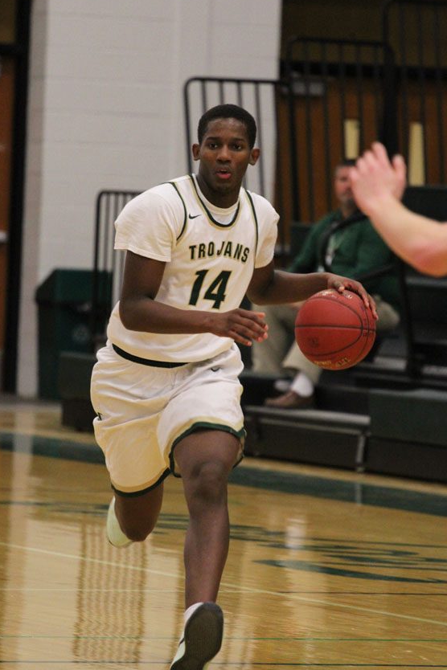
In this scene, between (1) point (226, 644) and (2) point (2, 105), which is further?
(2) point (2, 105)

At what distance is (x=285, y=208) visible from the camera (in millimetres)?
26079

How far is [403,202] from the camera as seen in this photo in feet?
67.9

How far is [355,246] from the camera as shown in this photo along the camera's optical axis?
19188mm

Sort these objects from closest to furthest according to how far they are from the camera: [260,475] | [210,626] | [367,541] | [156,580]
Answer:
[210,626]
[156,580]
[367,541]
[260,475]

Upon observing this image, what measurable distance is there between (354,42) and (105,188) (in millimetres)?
3914

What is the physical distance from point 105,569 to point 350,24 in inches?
649

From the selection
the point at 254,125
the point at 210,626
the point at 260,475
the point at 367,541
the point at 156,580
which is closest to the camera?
the point at 210,626

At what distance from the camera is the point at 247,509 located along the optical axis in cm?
1440

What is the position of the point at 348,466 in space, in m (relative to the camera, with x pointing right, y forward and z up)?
(0.74, 18.19, -0.78)

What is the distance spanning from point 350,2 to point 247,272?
18153mm

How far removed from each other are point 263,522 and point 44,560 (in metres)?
2.75

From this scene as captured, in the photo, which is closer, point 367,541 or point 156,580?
point 156,580

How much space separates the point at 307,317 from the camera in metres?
9.67

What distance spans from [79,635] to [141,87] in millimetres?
17044

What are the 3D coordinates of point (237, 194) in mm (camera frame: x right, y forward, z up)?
(40, 8789, 404)

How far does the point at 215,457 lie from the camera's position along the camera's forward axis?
8.01m

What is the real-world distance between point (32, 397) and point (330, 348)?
16.3 meters

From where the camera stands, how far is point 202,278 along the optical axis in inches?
341

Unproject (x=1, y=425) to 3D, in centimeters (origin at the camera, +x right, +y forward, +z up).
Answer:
(-154, 2128, -63)

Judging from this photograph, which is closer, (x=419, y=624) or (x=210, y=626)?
(x=210, y=626)

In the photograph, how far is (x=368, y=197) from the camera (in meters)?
6.13

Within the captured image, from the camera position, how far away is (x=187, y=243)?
28.2 ft
